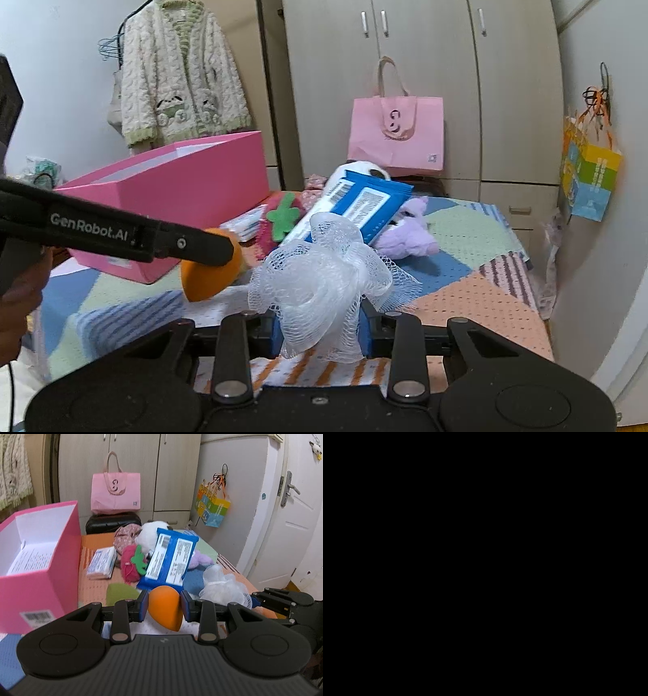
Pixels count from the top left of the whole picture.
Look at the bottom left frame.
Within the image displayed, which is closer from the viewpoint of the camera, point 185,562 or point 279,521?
point 185,562

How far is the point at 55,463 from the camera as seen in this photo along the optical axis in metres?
0.677

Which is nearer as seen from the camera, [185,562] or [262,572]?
[185,562]

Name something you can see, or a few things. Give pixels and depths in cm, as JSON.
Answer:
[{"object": "pink tote bag", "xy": [115, 490], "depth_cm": 82.4}, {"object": "open pink box", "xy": [38, 563], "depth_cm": 25.5}, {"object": "orange sponge", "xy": [166, 607], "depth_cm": 14.8}, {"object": "white plush", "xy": [149, 530], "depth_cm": 30.3}, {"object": "blue wipes pack", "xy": [171, 557], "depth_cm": 26.5}, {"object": "red strawberry plush", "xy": [131, 563], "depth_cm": 24.7}]

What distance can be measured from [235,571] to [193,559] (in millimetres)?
122

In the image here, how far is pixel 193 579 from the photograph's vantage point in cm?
28.8

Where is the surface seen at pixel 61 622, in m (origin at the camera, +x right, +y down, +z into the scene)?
(-0.052, 0.033, 0.060)

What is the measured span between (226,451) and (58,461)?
1.115 meters

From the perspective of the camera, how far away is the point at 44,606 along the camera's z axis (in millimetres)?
117

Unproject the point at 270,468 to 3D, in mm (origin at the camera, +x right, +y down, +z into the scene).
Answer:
(534, -447, 504)

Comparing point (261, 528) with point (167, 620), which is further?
point (261, 528)

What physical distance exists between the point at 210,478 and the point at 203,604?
1.089m

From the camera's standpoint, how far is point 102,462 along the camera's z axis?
77.6cm

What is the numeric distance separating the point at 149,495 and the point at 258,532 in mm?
778

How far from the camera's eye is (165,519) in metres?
1.206

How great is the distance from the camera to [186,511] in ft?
4.054

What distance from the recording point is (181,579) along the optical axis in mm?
245

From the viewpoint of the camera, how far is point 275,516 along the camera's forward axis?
25.38 inches
